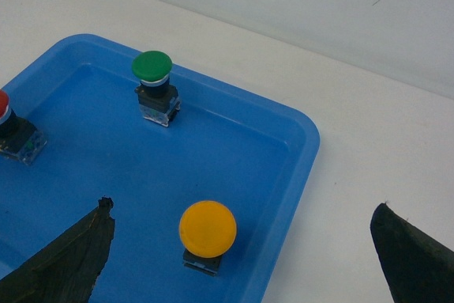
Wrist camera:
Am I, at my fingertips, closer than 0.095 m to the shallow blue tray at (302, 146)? No
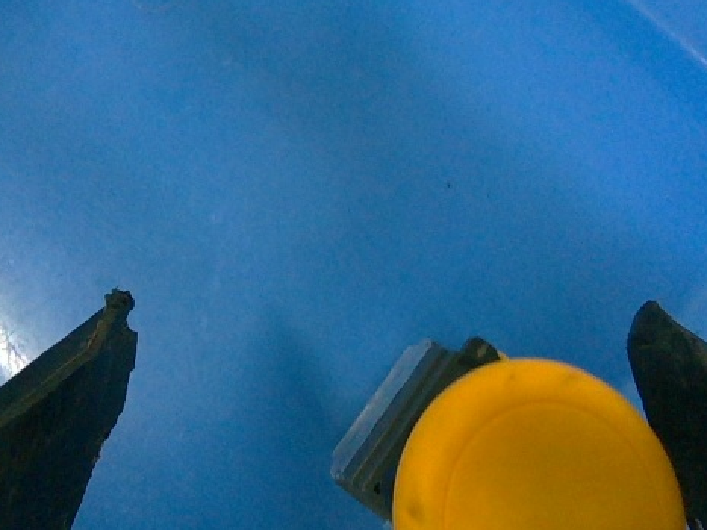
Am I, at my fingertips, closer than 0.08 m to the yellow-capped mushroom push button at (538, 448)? Yes
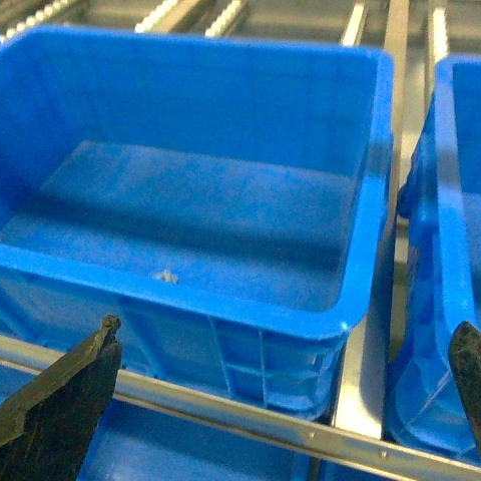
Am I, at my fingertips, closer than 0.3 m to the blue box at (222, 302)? Yes
